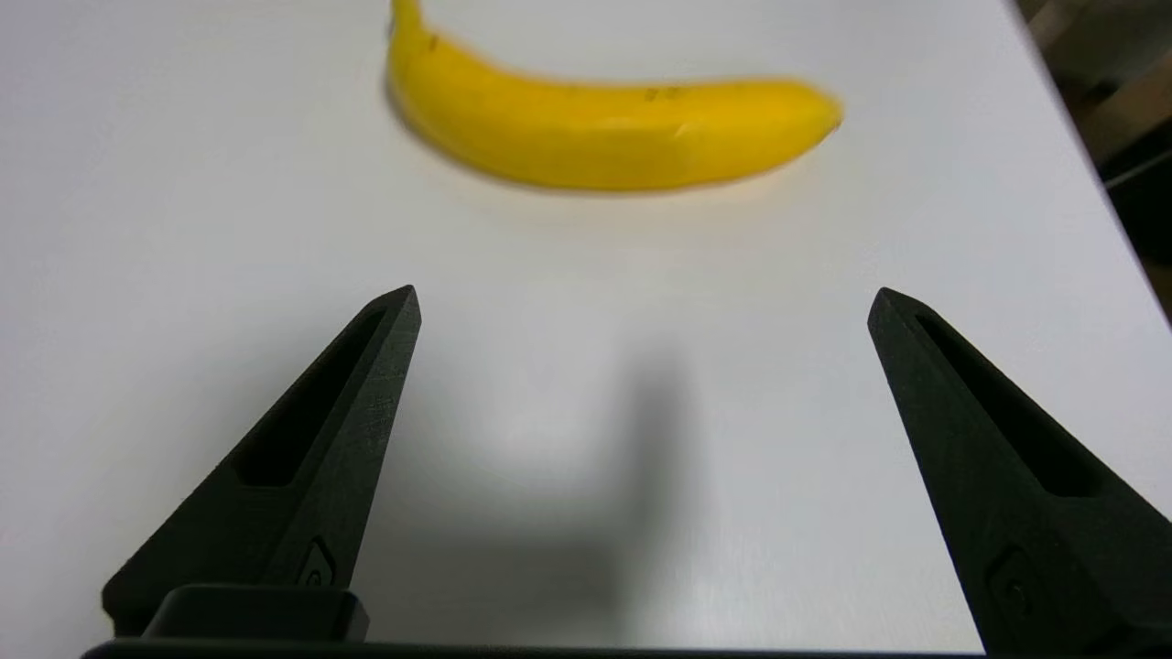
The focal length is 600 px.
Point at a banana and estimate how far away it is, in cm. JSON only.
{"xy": [551, 134], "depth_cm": 21.7}
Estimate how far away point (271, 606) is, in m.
0.057
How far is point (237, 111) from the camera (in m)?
0.234
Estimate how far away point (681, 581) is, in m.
0.189
